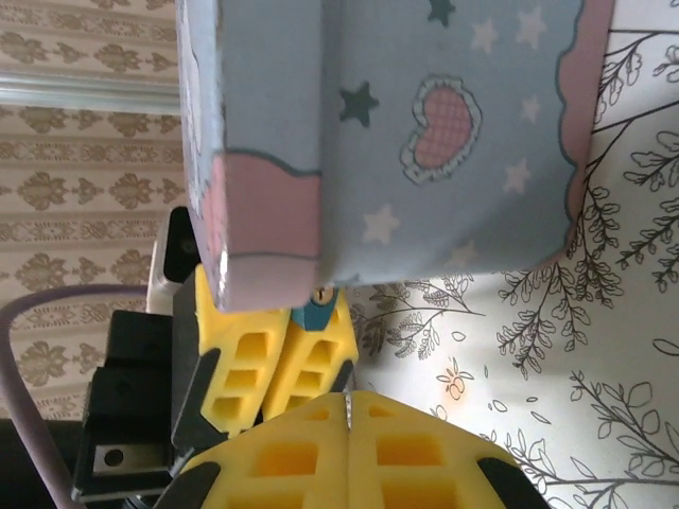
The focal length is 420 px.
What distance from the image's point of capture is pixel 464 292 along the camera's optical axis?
0.411ft

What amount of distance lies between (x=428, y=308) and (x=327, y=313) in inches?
1.54

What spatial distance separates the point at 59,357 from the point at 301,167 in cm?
75.1

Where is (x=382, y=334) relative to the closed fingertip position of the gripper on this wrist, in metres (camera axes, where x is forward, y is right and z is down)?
(0.085, 0.016, -0.001)

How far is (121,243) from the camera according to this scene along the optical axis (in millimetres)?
714

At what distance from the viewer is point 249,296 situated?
0.229ft

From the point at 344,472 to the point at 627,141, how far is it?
7.8 centimetres

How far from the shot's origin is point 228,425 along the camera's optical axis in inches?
5.34

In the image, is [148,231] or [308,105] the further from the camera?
[148,231]

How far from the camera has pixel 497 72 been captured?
0.241 ft

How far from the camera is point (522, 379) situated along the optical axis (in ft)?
0.34

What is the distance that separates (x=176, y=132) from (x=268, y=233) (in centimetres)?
82.2

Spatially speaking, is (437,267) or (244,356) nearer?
(437,267)

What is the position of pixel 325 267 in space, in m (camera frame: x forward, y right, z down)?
(0.073, -0.003, 0.002)

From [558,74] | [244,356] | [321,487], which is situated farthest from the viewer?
[244,356]

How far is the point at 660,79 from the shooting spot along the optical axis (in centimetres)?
7.2

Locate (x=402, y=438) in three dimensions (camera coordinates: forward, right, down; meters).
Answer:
(0.071, 0.010, 0.032)

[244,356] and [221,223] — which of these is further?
[244,356]

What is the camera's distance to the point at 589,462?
0.291 ft

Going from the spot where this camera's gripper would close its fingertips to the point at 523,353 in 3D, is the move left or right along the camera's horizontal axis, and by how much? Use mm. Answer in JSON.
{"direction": "right", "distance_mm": 45}

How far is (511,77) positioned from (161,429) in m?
0.16

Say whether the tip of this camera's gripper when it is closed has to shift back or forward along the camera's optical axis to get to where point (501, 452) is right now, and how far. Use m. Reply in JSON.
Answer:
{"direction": "back", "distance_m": 0.029}

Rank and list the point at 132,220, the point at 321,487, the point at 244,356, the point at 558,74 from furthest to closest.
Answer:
the point at 132,220
the point at 244,356
the point at 558,74
the point at 321,487

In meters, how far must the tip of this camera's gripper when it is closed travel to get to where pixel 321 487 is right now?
0.04

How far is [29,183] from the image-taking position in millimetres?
684

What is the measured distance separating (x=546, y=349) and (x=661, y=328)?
27 millimetres

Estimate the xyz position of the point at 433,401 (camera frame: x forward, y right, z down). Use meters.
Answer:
(0.144, 0.032, 0.051)
